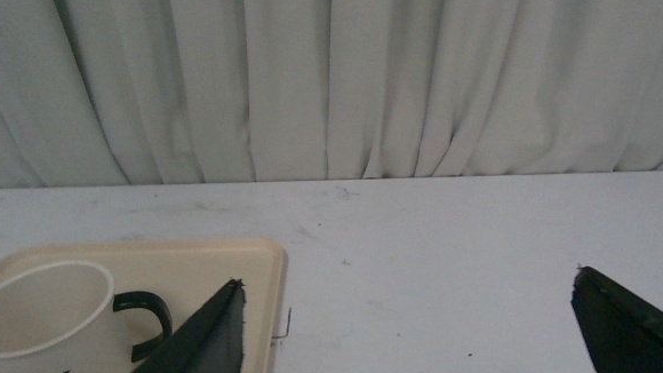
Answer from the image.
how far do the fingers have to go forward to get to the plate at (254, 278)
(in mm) 287 mm
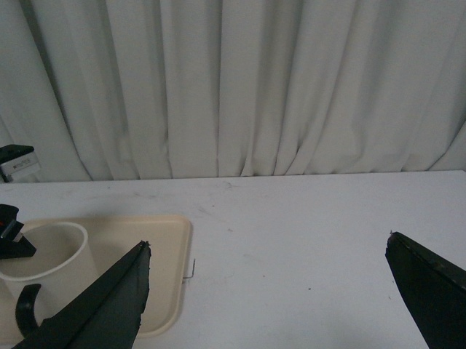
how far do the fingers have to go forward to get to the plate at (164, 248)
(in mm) 268 mm
